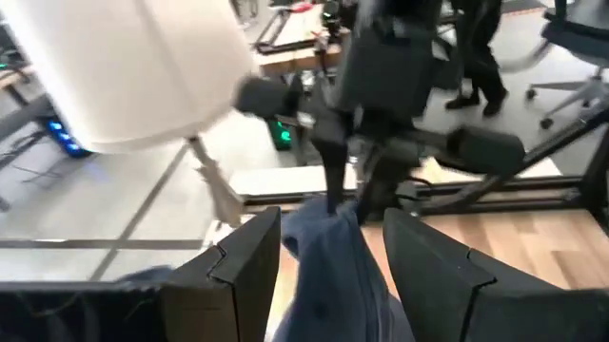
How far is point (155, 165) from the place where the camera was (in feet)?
8.771

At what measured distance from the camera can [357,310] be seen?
182mm

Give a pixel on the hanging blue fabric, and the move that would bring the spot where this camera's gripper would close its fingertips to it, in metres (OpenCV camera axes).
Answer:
[333,276], offset (0.006, 0.043, 0.074)

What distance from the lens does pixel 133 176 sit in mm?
2611

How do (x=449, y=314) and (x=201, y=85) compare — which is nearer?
(x=449, y=314)

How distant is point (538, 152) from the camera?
500 mm

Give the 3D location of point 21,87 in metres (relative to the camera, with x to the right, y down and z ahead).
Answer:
(-2.895, -0.873, 3.098)

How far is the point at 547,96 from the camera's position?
213.8 centimetres

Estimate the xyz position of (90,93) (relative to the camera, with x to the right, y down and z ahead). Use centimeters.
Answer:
(-21.7, -8.1, 30.6)

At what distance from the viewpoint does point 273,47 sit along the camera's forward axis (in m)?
1.756

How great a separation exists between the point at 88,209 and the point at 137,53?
2627mm

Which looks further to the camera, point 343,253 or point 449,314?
point 343,253

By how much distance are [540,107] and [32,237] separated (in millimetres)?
3744

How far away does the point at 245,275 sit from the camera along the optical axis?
2.47 inches

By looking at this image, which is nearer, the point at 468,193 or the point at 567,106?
the point at 468,193

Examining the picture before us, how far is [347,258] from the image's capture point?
188 millimetres

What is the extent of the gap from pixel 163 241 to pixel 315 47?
1.497 meters

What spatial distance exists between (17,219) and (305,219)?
10.730ft
